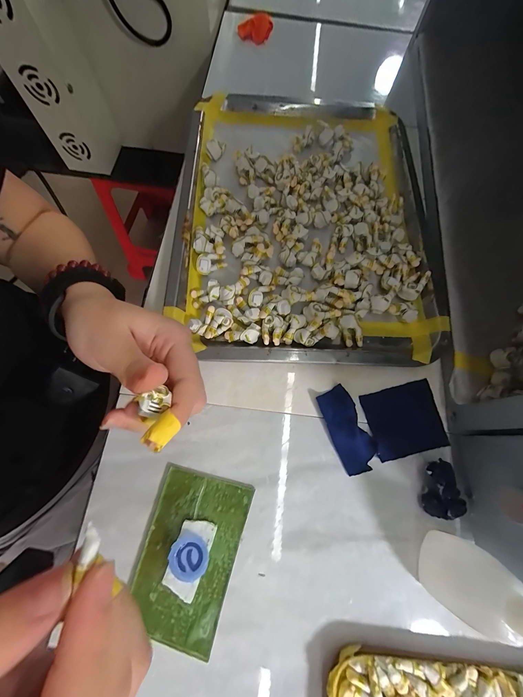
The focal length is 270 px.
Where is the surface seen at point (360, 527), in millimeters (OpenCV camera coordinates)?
(77, 139, 209)

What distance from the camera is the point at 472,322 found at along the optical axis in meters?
0.325

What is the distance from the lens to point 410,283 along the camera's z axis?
260mm

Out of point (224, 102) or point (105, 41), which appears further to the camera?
point (105, 41)

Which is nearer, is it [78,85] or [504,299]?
[504,299]

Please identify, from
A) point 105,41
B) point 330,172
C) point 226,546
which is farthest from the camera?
point 105,41

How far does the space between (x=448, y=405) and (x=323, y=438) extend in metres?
0.114

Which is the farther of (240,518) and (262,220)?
(262,220)

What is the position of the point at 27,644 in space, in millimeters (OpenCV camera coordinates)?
(-73, 92, 84)

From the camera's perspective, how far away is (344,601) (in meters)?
0.195

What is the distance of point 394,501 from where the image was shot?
0.217 m

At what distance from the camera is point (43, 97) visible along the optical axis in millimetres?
411

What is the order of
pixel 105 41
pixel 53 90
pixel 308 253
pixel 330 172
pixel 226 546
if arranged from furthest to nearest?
pixel 105 41 > pixel 53 90 > pixel 330 172 > pixel 308 253 > pixel 226 546

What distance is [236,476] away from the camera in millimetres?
219

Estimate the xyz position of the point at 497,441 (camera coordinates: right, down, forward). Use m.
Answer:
(0.167, 0.066, 0.190)

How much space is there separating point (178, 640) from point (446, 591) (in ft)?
0.593

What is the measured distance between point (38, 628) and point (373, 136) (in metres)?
0.490

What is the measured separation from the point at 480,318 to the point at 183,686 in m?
0.432

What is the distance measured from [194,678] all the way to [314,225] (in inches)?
15.03

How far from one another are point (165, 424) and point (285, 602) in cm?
16.7

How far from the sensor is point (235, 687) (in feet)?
0.582

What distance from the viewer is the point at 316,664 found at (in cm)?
18.2

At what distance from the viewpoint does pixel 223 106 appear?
331 millimetres
